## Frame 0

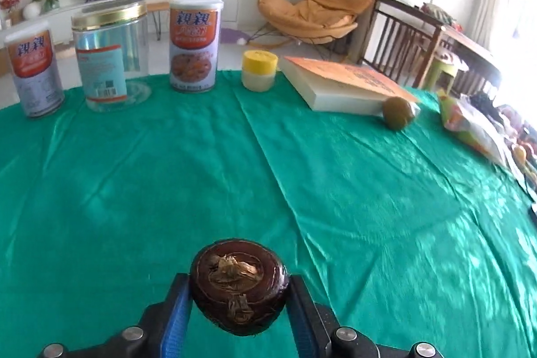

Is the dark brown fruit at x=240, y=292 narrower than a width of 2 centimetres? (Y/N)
N
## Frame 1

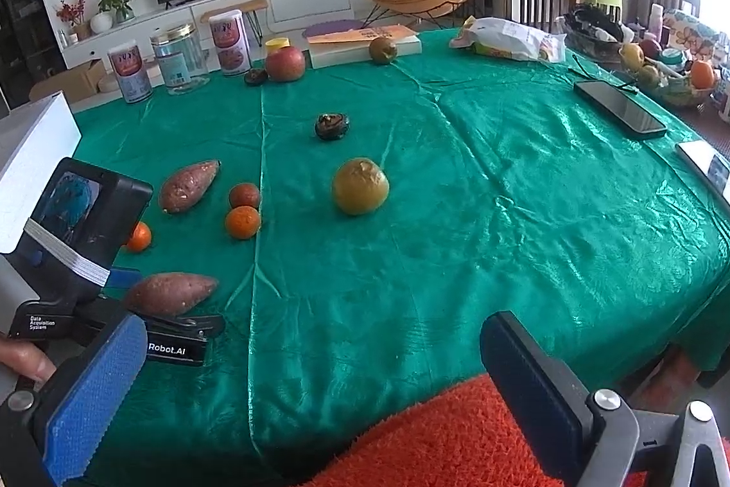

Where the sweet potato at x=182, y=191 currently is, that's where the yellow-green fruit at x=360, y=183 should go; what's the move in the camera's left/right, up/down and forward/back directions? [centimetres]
17.6 centimetres to the left, 0.6 centimetres down and 5.2 centimetres forward
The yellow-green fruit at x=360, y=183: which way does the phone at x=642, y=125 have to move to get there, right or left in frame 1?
Left
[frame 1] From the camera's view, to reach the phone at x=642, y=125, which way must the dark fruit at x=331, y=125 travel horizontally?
Right
